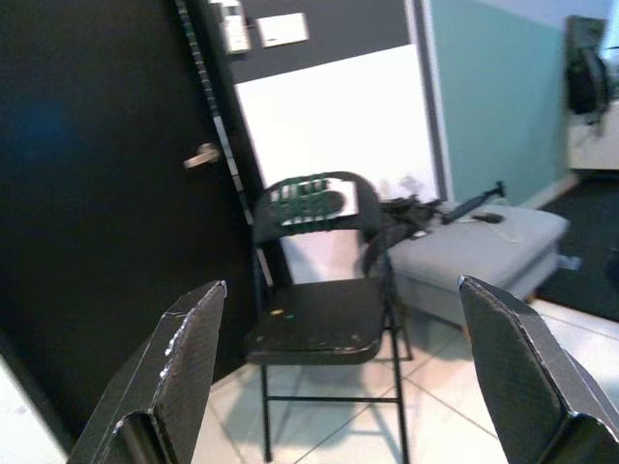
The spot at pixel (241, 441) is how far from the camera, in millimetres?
1159 millimetres

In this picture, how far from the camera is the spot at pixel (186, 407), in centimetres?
8.0 centimetres

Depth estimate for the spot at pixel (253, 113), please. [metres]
1.201 metres

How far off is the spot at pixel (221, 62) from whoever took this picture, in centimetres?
112.1 centimetres

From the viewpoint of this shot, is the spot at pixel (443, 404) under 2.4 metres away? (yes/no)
Yes

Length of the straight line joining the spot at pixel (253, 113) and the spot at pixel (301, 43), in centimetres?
28.0 centimetres

